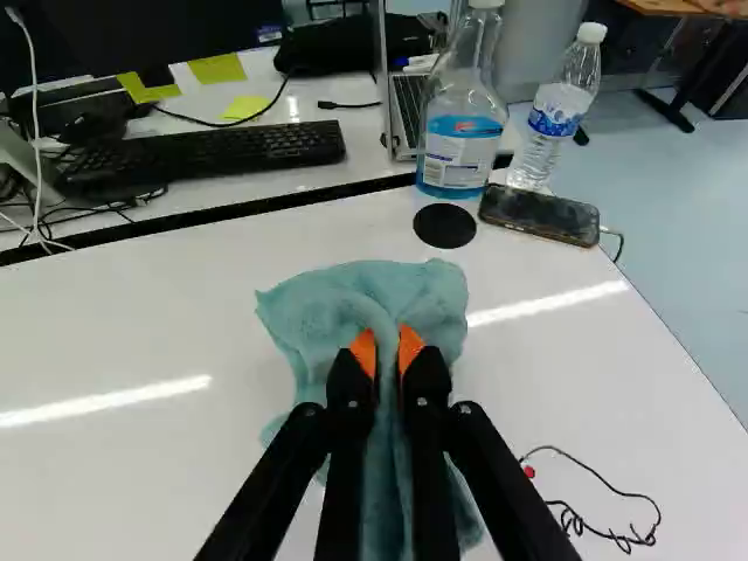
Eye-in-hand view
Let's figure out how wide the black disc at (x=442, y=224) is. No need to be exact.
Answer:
About 9 centimeters
